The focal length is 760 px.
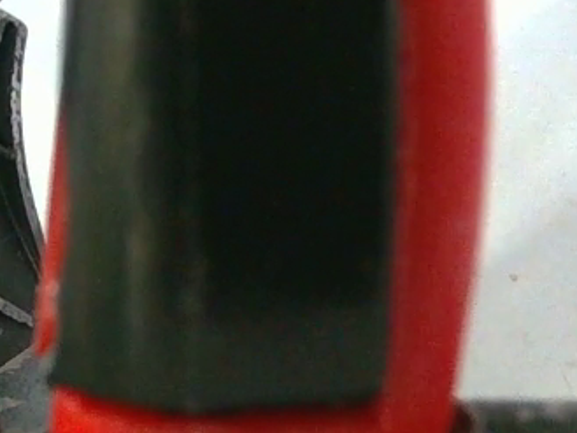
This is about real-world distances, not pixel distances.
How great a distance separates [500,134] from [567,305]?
0.12m

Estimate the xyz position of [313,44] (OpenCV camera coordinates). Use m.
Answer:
(0.001, -0.009, 0.038)

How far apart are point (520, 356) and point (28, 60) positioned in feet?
1.11

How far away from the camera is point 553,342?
40.4 cm

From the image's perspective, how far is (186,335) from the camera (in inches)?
1.59

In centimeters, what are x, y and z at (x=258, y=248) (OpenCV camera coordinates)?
(-0.2, 0.2, 4.0)

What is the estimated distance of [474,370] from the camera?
38.9 centimetres

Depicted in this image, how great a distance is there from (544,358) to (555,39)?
0.25 m

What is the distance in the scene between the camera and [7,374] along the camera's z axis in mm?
198

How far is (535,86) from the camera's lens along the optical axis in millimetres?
514

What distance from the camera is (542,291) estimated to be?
1.382ft

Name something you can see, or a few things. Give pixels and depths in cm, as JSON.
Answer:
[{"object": "red-and-black utility knife", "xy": [249, 139], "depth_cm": 3.8}]

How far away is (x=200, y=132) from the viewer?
0.125 feet

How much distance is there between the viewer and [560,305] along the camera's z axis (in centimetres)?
41.8
